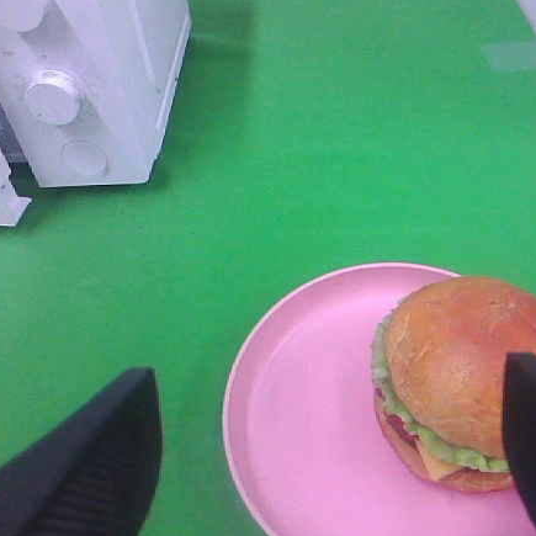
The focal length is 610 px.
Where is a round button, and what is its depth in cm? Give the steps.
Position in the image: (53, 96)
Edge pixels: (43, 121), (66, 74)
Size in pixels = sqrt((66 - 43)^2 + (121 - 74)^2) = 52 px
True size: about 4.0 cm
Distance from the camera = focal length * true size / size in pixels = 610 * 4.0 / 52 = 46.9 cm
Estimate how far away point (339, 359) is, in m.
0.42
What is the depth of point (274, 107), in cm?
61.6
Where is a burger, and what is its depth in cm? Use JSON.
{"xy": [441, 346], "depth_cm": 31.6}
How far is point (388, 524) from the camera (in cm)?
34.7
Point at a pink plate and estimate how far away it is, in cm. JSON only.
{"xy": [318, 476], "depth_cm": 36.6}
